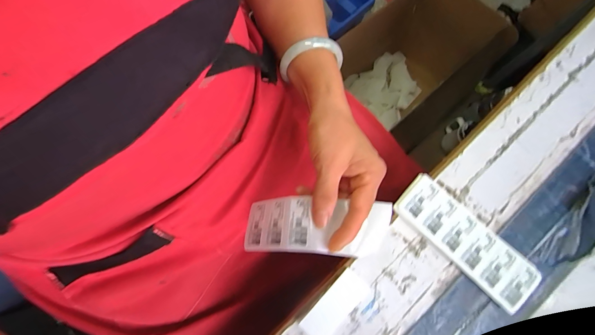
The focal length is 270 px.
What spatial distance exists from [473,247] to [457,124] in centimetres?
66.9

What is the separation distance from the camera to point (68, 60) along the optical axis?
0.444 ft

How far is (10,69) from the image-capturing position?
120 mm

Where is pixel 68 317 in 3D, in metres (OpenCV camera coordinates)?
(-0.241, 0.158, 0.282)

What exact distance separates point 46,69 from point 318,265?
29.8cm

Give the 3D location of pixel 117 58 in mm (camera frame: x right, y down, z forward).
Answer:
(-102, -62, 152)

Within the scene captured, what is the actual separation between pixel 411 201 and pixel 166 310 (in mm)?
304

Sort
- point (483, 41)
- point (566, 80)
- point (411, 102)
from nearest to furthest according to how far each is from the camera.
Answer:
point (566, 80), point (483, 41), point (411, 102)

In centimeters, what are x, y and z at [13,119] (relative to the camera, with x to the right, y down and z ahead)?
(-13.2, -2.2, 12.4)

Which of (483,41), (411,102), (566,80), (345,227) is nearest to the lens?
(345,227)

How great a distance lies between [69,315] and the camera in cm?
28.3

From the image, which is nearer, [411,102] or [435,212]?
[435,212]

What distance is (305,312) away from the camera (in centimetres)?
28.6

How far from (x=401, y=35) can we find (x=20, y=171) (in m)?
1.134

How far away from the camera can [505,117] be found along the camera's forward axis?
0.331 metres

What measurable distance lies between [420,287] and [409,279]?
14 mm

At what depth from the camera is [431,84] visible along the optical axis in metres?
1.074

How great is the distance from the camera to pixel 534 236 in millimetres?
302

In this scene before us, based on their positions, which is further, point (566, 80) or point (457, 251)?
point (566, 80)

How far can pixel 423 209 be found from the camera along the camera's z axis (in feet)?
0.976

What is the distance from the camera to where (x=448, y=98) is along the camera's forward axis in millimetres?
1042

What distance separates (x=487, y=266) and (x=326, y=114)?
23.5cm
